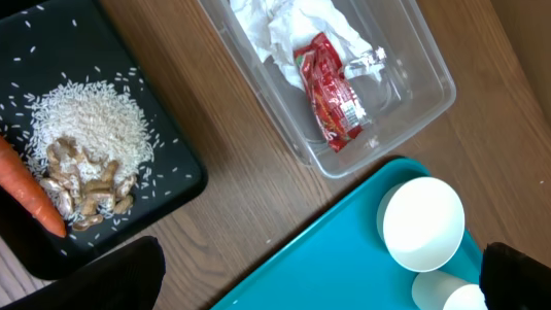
Q1. If the carrot slid into the red wrapper, which way would the red wrapper get knocked from the camera's view, right or left?
A1. Right

Q2. Tap the carrot on its right side, camera view. Does the carrot end up farther or closer, relative to the red wrapper?
A2. Farther

